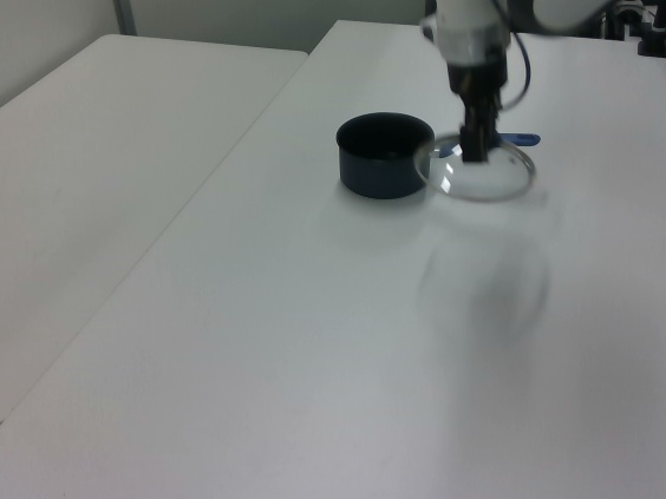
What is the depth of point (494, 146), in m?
1.042
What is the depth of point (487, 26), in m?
0.857
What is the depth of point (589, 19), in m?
0.761
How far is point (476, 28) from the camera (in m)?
0.859
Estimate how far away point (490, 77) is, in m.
0.908
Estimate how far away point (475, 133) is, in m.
0.926
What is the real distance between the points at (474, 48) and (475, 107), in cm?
8.8
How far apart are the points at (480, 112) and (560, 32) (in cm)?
18.3
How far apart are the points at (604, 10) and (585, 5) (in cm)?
3.0
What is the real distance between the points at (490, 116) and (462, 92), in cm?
5.6
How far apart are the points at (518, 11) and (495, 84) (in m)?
0.158
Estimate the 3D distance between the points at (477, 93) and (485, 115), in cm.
4.6
